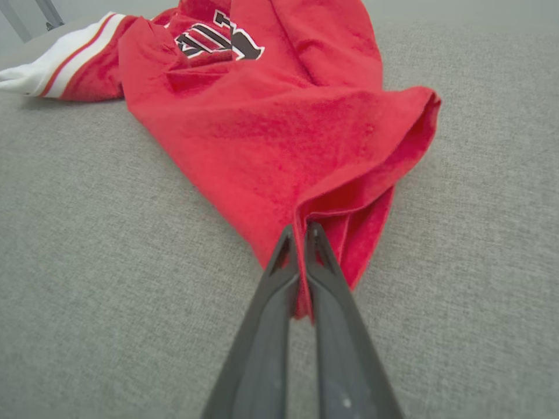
How far back from the lens is the garment at (269,116)? Use a full sentence.
The garment at (269,116) is at a depth of 137 mm.
please estimate depth for the spot at pixel (510,106)
Use a full sentence.
The spot at pixel (510,106) sits 176 mm from the camera.
Is the spot at pixel (403,48) less than 400 mm away from where the picture was taken? Yes or no?
Yes
How far into the scene is the spot at pixel (180,362), counting from the camera? Use a full sentence.
From where the picture was taken, the spot at pixel (180,362) is about 124 mm away.
